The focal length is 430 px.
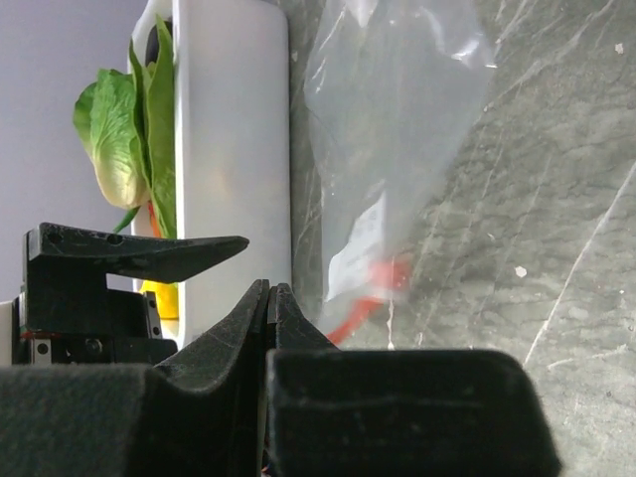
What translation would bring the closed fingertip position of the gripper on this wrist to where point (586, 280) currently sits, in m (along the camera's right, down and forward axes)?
(0.164, 0.005, 0.098)

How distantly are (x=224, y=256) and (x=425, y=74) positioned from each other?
20.9cm

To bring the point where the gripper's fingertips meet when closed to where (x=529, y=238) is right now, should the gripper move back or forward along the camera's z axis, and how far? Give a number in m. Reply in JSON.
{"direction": "forward", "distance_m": 0.126}

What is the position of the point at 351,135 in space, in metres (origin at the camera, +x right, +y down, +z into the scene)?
(0.032, -0.100, 0.422)

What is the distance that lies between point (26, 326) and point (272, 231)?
1.010 feet

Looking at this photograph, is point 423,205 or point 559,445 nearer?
point 559,445

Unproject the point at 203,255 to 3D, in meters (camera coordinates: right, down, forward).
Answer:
(-0.075, 0.011, 0.276)

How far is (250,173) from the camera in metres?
0.472

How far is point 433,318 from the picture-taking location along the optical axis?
341 millimetres

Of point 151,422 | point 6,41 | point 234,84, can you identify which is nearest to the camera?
point 151,422

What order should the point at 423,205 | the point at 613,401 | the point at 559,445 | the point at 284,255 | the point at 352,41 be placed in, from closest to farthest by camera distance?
the point at 613,401, the point at 559,445, the point at 423,205, the point at 352,41, the point at 284,255

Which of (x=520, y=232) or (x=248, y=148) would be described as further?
(x=248, y=148)

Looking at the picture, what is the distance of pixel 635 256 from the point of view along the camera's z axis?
22.7 centimetres

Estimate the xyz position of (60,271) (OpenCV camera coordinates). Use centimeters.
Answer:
(-14.7, 1.9, 23.5)

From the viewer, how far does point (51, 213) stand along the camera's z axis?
68.7cm

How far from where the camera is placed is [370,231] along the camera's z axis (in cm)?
40.2

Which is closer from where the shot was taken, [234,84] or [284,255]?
[234,84]

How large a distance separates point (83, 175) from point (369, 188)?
54.7cm

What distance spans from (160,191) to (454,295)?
1.077 ft

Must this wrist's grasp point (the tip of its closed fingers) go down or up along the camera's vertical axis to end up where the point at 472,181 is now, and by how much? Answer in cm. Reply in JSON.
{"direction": "up", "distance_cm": 5.8}

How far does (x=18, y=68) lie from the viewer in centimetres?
64.3

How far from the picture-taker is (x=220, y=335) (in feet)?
0.309

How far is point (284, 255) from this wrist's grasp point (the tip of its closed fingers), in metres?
0.363

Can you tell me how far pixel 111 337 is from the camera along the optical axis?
24.7cm

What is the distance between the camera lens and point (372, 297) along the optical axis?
40.3cm

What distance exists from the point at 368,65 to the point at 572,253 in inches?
9.53

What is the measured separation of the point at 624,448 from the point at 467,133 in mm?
205
